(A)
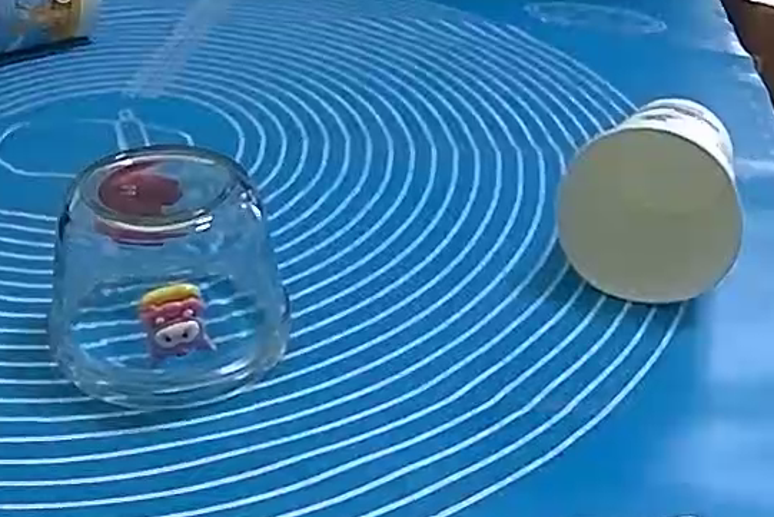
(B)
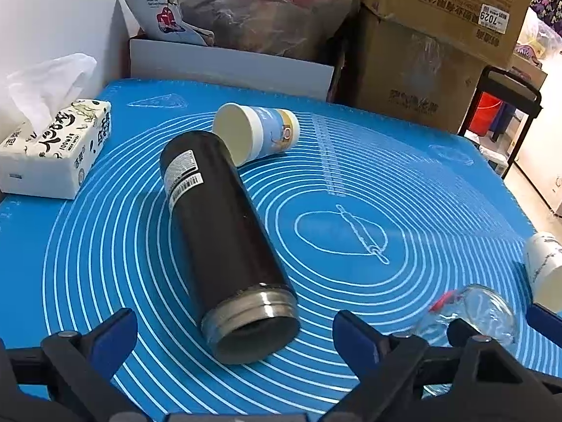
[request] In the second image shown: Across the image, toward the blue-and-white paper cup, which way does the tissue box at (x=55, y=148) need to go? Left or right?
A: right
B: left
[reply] A
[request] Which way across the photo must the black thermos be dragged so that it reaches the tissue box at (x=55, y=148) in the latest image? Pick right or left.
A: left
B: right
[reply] A
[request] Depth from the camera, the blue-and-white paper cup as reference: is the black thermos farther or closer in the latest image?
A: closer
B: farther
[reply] A
